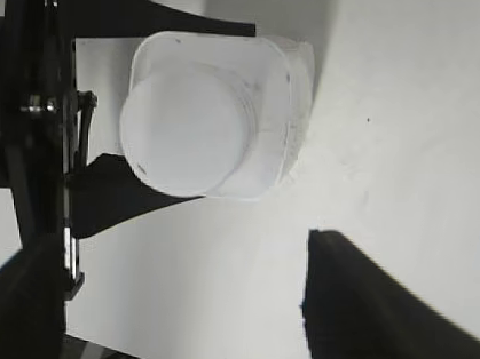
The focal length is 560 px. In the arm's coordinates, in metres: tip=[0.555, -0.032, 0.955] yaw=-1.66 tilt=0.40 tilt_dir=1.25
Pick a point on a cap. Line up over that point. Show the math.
Cap: at (186, 125)
Spot straight below the gripper: (269, 160)
Gap right in the picture ≈ -0.021 m
Gap up in the picture ≈ 0.017 m
Picture right, in the arm's axes = (cos(yaw), sin(yaw)) = (cos(-1.66), sin(-1.66)) = (-0.089, -0.996)
Picture up, in the arm's axes = (-sin(yaw), cos(yaw)) = (0.996, -0.089)
Move = gap right × picture right + gap up × picture up = -0.021 × (-0.089, -0.996) + 0.017 × (0.996, -0.089) = (0.019, 0.019) m
Target = tip + move = (0.555, -0.032) + (0.019, 0.019) = (0.574, -0.013) m
Length of the move = √(0.019² + 0.019²) = 0.027 m
Lined up already (within 0.02 m)? 0.027 ≥ 0.02, so no
